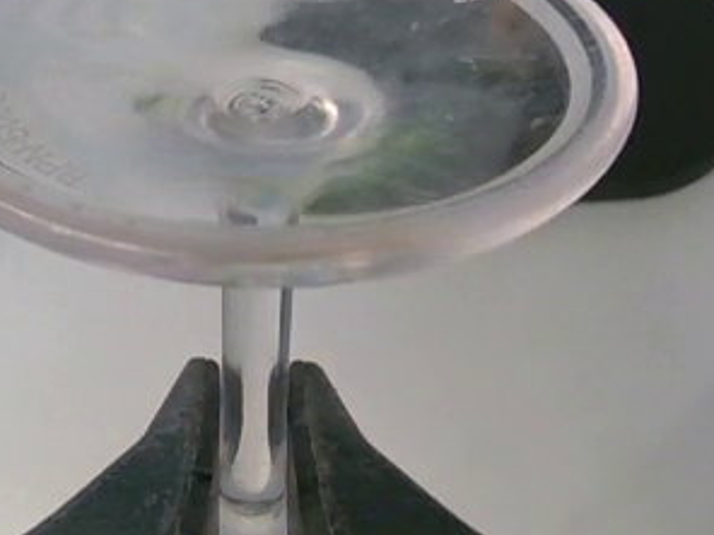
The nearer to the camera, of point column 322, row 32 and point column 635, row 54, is point column 322, row 32.
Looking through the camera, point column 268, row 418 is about 12.5 cm away.
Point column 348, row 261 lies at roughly 8.0 cm from the camera.
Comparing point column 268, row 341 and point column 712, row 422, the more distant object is point column 712, row 422.
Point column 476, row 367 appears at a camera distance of 39.5 cm.
